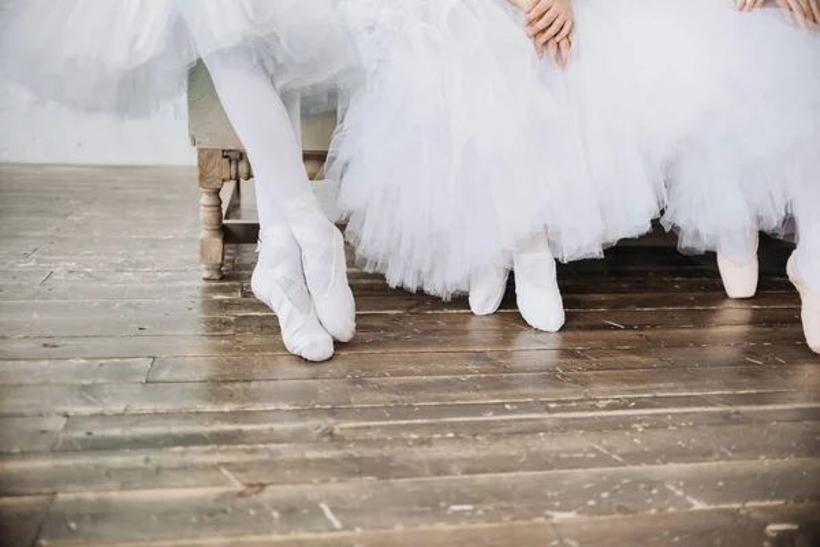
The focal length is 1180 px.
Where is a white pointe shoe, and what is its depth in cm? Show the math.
Position in the image: (324, 267)
Endpoints: (304, 197), (346, 341)
Size in the image = √((346 - 304)² + (341 - 197)²) = 150 px
Physical size ≈ 23.6 cm
Distance = focal length × physical size / size in the image = 1180 × 23.6 / 150 = 185.7 cm
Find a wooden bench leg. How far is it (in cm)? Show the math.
Position in the image: (211, 212)
Endpoints: (209, 151), (212, 279)
Size in the image = √((212 - 209)² + (279 - 151)²) = 128 px
Physical size ≈ 23.7 cm
Distance = focal length × physical size / size in the image = 1180 × 23.7 / 128 = 218.5 cm
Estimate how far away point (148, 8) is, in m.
1.81
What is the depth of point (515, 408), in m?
1.68
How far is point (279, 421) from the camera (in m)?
1.62
